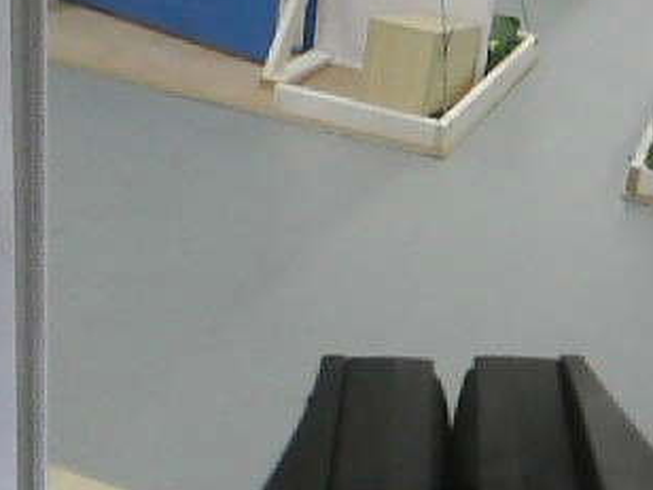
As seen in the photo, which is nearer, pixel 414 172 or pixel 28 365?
pixel 28 365

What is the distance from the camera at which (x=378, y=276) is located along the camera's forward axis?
2.265 m

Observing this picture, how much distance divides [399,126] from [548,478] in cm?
287.6

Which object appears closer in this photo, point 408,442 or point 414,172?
point 408,442

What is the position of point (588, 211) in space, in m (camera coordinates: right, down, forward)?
(0.674, -0.085, 2.658)

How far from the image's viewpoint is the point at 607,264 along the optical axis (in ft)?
7.888

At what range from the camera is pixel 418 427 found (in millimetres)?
97

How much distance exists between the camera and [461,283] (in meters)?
2.266

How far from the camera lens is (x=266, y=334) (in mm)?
2030

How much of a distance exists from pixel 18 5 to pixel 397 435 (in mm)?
570

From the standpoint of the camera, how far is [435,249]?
94.35 inches

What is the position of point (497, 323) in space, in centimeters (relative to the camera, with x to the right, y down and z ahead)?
(34.6, 16.1, 212.9)

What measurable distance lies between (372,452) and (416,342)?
1.969 metres

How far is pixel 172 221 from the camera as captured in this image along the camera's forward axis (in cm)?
242.4

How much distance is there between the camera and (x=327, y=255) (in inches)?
91.89

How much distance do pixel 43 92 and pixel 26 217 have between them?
0.079 m

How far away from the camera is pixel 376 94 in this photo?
3.002 metres

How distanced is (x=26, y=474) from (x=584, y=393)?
712 millimetres

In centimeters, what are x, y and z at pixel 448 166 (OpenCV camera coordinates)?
(33.0, -21.4, 284.6)

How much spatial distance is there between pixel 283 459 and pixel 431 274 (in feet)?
7.243

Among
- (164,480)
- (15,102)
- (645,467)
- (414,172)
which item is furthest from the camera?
(414,172)

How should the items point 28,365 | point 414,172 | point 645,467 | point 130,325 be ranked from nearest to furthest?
1. point 645,467
2. point 28,365
3. point 130,325
4. point 414,172
